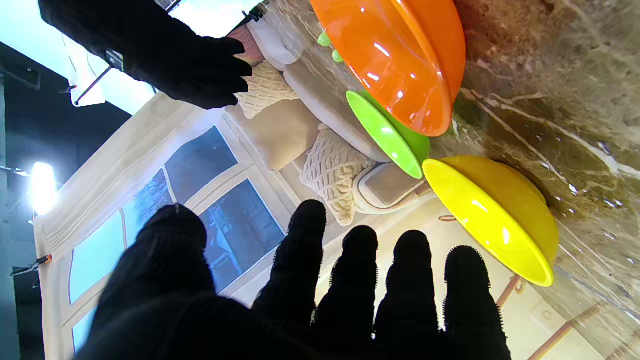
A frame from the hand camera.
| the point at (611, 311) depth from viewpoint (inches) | 11 |
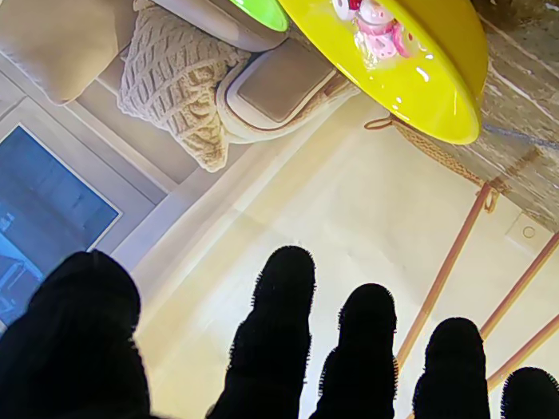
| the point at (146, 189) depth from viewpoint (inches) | 24 |
